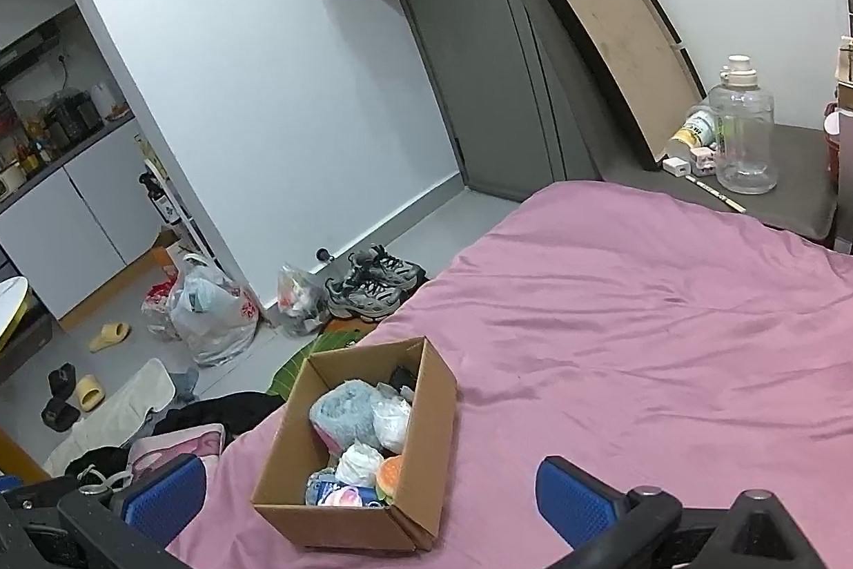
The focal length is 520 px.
width across the brown cardboard box @ 406,525 (inches) = 7.1
estimated depth of the pink bedspread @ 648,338 (inches) = 20.7
